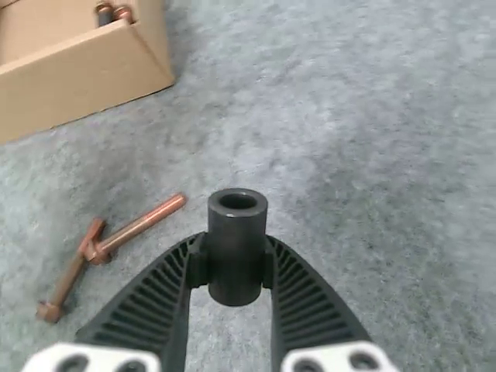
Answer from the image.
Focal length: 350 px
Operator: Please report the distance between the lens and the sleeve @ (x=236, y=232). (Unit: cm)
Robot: 11.1 cm
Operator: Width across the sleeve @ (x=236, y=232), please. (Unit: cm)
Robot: 1.9 cm
